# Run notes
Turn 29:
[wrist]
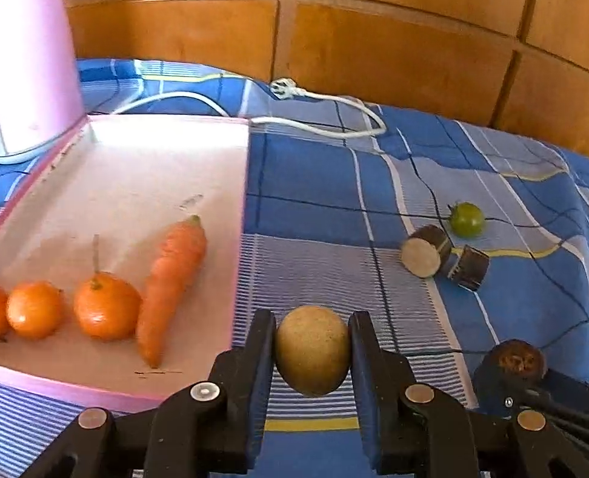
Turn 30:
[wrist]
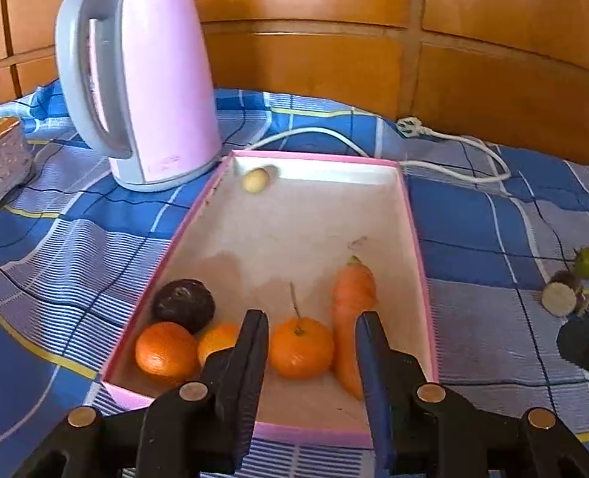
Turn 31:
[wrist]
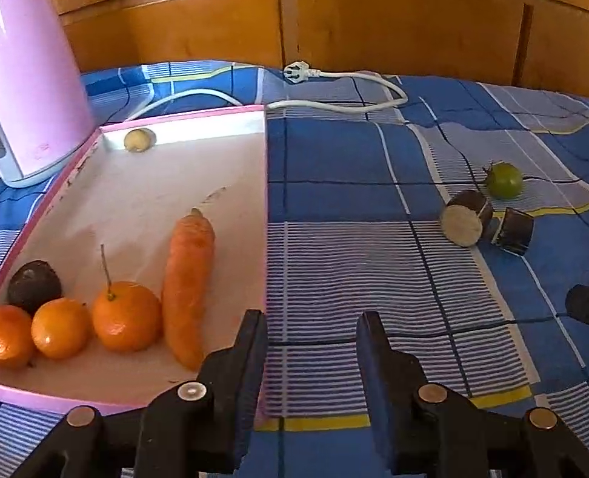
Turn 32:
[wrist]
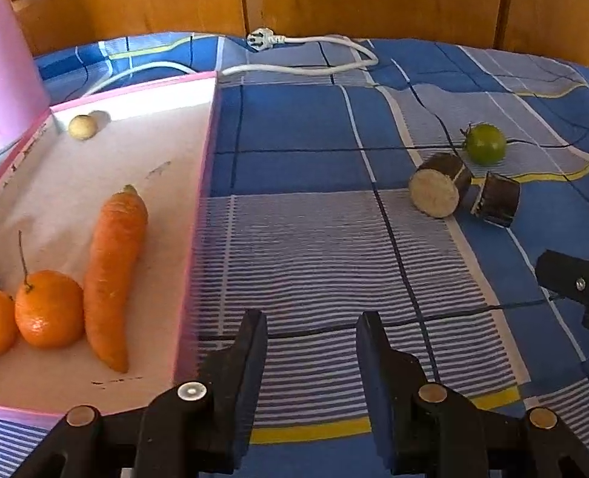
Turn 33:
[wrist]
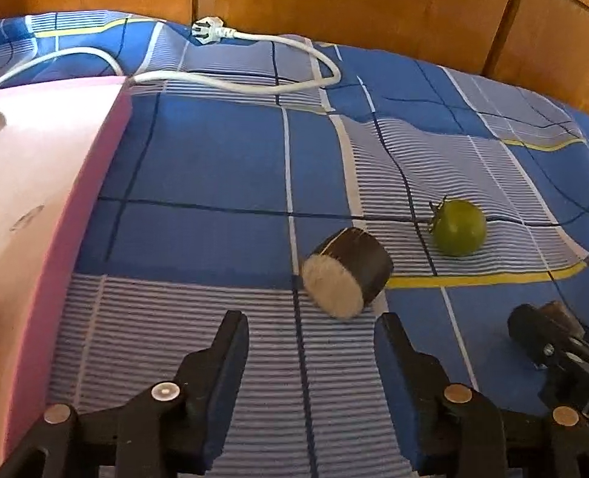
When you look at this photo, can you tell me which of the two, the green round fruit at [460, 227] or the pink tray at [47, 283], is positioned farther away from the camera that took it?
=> The green round fruit.
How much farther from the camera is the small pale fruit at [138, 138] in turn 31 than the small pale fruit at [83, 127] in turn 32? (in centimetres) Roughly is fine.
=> 6 cm.
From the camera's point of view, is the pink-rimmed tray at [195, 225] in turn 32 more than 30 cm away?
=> No.
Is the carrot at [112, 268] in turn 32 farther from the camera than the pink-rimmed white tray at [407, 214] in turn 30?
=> No.
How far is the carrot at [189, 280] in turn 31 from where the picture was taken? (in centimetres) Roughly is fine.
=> 20 cm.
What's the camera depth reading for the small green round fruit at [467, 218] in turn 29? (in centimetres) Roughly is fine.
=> 31 cm.
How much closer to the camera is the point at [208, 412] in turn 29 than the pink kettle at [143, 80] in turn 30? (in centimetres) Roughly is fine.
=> 25 cm.
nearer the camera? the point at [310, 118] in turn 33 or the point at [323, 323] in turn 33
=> The point at [323, 323] in turn 33.
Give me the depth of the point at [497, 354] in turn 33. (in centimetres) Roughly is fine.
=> 16 cm.
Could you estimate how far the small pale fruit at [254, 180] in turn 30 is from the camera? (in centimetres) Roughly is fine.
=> 39 cm.
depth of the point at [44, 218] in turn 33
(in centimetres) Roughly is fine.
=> 17 cm.
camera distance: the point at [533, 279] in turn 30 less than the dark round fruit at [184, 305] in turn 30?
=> No.
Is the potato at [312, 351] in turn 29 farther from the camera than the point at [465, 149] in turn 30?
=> No.
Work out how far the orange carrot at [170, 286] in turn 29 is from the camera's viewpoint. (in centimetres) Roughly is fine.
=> 20 cm.
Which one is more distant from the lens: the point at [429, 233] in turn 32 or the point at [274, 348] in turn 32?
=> The point at [429, 233] in turn 32.
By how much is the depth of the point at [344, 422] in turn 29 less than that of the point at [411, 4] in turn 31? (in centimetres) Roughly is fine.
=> 26 cm.
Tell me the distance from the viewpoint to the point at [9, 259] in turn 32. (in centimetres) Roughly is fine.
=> 20 cm.
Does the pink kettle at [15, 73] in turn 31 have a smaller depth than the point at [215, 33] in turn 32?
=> Yes.
